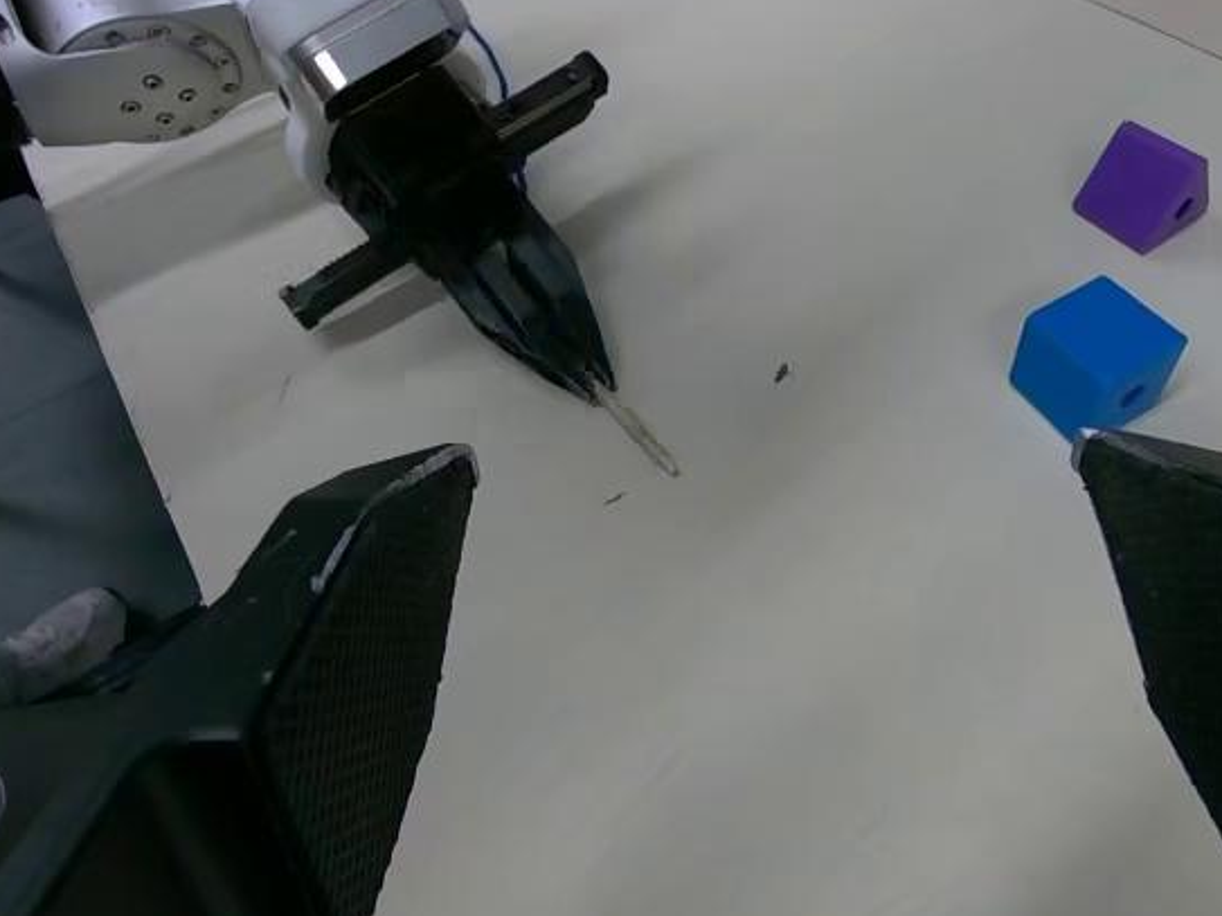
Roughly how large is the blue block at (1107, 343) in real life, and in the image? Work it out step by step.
Physical size ≈ 3.8 cm
Edge pixels: (1040, 411), (1145, 306)
Apparent size = √((1145 − 1040)² + (411 − 306)²) = 148 px
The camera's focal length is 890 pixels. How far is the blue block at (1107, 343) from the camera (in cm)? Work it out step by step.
Depth = focal length × physical size ÷ apparent size = 890 × 3.8 ÷ 148 = 22.9 cm
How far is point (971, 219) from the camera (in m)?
0.298
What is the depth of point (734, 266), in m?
0.292
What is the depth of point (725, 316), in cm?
27.8
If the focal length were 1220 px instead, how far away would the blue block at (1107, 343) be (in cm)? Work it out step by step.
Depth = focal length × physical size ÷ apparent size = 1220 × 3.8 ÷ 148 = 31.3 cm
